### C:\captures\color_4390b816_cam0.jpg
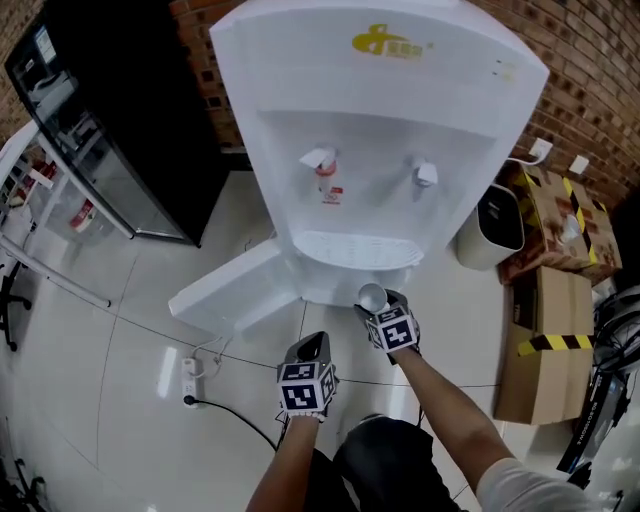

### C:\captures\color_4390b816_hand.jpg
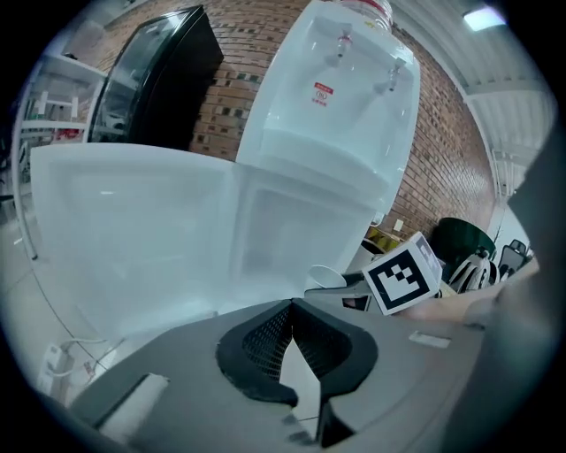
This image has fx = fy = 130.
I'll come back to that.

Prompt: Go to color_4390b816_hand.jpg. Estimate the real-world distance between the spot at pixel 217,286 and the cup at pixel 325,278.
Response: 229mm

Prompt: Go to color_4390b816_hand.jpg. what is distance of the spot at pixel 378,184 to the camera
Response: 176mm

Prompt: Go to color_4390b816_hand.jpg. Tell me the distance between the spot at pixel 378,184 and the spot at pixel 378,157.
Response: 69mm

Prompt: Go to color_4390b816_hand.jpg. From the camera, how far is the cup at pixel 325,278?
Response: 254mm

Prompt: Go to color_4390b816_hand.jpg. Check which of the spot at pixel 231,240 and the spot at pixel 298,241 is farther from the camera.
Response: the spot at pixel 298,241

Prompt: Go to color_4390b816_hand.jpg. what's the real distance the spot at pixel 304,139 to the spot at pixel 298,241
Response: 188mm

